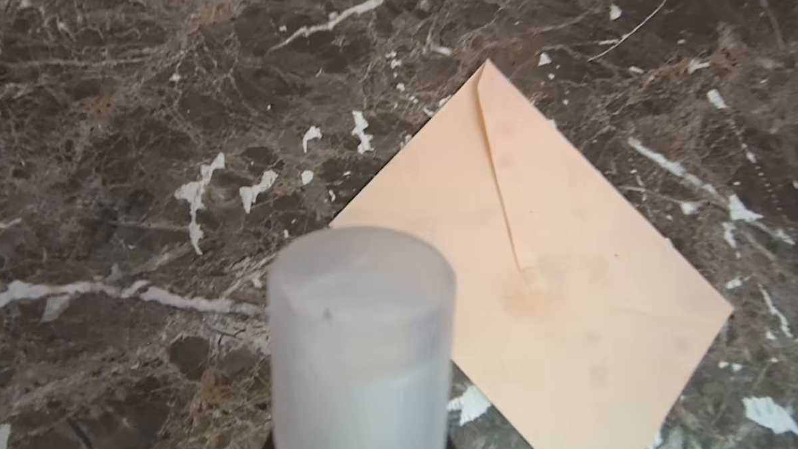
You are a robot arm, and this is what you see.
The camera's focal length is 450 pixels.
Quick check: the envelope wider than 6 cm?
Yes.
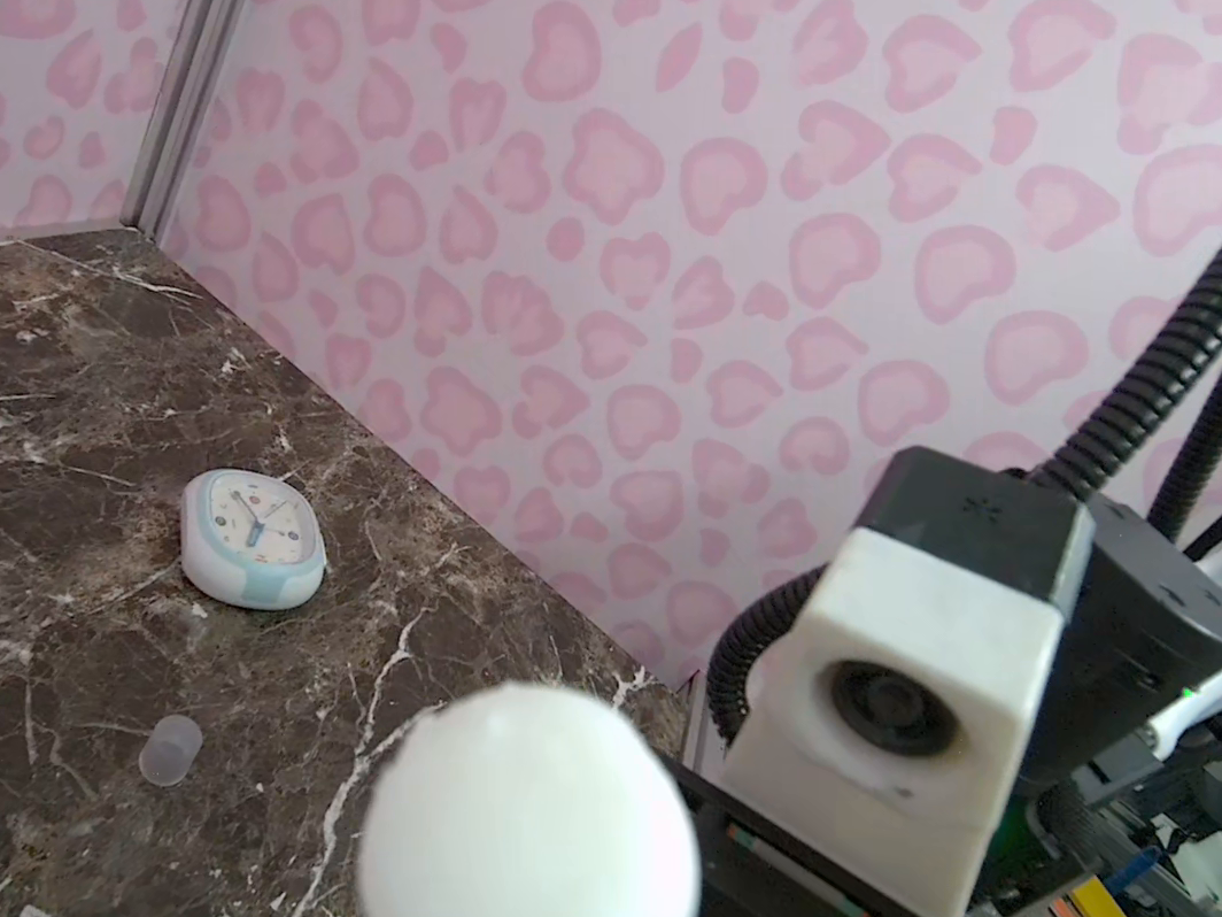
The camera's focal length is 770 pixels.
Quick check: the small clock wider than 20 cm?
No.
